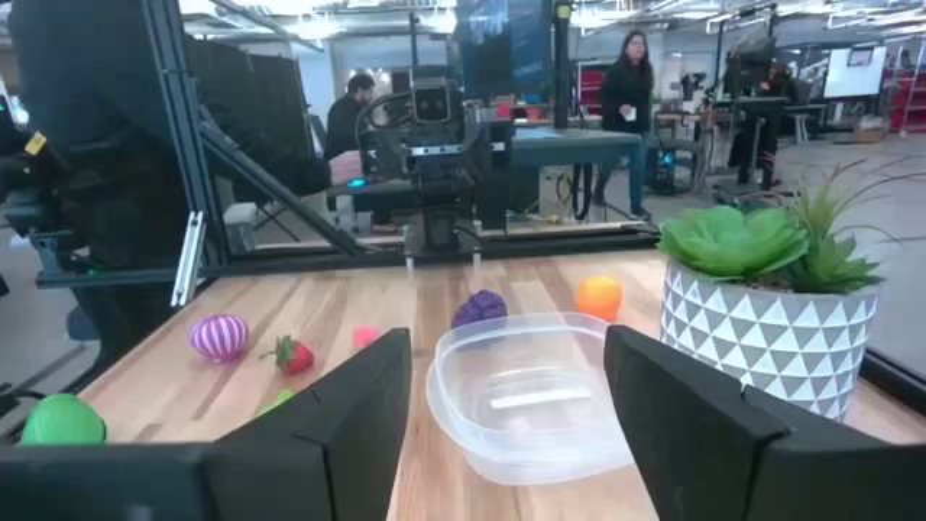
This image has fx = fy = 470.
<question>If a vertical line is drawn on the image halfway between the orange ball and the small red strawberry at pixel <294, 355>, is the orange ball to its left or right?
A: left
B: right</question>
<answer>B</answer>
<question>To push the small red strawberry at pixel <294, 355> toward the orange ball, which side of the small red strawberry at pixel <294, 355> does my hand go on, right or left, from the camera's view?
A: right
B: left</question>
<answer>B</answer>
